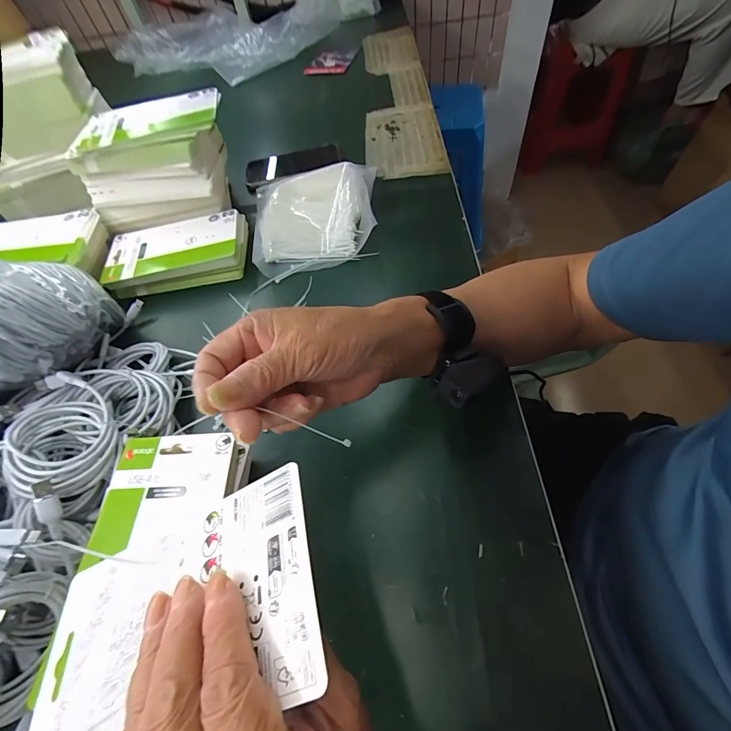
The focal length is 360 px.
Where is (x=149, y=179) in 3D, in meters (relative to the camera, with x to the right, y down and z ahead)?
(-0.293, -0.253, 0.494)

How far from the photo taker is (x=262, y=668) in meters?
0.152

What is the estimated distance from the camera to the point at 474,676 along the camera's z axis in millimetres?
247

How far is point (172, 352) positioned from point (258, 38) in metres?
0.816

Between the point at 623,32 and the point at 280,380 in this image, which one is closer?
the point at 280,380

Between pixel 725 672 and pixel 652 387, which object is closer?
pixel 725 672

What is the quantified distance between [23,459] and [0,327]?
11.0 centimetres

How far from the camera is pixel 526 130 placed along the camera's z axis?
1.225m

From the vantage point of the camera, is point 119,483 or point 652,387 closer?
point 119,483

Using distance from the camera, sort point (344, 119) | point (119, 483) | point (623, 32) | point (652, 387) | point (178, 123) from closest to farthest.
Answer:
point (119, 483), point (178, 123), point (344, 119), point (652, 387), point (623, 32)

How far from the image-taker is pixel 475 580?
27.8 cm

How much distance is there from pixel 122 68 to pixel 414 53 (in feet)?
2.472

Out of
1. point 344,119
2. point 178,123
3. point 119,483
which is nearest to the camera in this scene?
point 119,483

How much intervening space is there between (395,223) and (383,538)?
1.286 feet

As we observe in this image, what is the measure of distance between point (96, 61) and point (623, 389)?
1.523 metres

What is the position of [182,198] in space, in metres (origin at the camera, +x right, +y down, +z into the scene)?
(-0.257, -0.233, 0.510)

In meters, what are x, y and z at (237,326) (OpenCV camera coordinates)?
(-0.084, -0.026, 0.240)

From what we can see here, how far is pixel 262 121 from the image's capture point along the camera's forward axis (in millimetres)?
827

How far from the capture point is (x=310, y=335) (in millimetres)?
228

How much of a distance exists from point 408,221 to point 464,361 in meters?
0.299

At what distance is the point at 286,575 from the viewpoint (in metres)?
0.169

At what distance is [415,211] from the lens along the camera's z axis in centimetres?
51.9

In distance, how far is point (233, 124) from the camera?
2.783 ft
